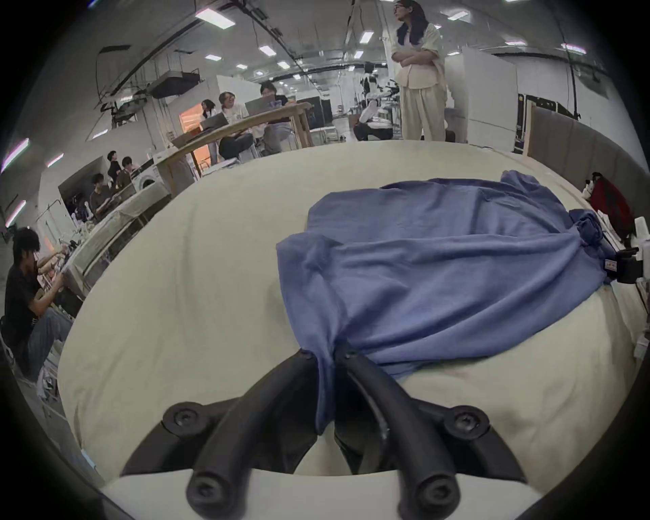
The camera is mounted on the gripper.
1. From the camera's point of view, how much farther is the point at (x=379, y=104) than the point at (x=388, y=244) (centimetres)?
~239.2 cm.
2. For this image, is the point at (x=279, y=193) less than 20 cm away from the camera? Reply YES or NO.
NO.
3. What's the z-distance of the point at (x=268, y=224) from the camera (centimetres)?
~30.4 cm.
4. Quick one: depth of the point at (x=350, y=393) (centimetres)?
~7.3 cm.
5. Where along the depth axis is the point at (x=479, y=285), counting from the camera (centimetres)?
~13.6 cm.
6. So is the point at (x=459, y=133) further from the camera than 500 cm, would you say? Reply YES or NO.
NO.
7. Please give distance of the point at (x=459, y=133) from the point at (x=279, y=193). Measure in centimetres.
~339.2 cm.
